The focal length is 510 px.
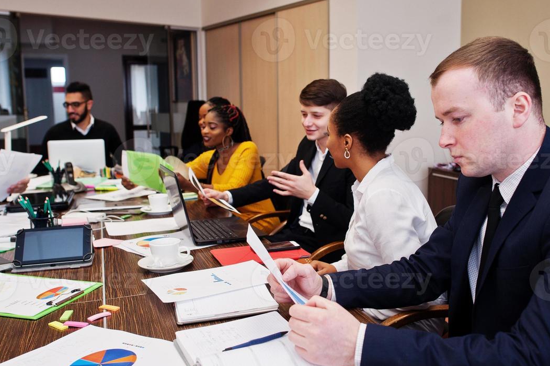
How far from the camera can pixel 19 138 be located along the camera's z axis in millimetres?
6468

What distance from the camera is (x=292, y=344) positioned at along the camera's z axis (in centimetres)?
112

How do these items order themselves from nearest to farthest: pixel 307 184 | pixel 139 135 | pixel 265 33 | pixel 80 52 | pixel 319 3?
pixel 307 184 < pixel 319 3 < pixel 265 33 < pixel 139 135 < pixel 80 52

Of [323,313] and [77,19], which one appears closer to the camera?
[323,313]

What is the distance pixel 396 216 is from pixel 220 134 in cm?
220

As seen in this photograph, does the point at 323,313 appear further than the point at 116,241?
No

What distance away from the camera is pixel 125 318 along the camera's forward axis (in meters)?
1.35

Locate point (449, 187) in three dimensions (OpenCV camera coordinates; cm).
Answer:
(161, 5, 459)

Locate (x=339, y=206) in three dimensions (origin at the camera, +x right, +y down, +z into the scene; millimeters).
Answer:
(320, 118, 2507)

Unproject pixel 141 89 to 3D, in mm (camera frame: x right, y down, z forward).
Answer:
(-2084, -1474, 8093)

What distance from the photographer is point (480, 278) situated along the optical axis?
1.27 metres

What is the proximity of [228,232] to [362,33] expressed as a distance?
3.05m

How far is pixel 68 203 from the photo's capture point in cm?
301

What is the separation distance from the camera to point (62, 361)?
1118 millimetres

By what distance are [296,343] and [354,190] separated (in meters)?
1.08

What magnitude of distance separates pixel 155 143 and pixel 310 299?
685 centimetres

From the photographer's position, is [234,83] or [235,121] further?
[234,83]

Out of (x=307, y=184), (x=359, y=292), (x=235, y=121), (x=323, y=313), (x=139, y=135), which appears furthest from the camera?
(x=139, y=135)

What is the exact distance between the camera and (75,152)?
14.0ft

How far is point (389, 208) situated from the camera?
1.75 metres

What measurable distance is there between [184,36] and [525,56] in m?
6.71

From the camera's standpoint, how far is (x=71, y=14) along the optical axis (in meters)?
6.38

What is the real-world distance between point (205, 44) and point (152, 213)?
507 centimetres
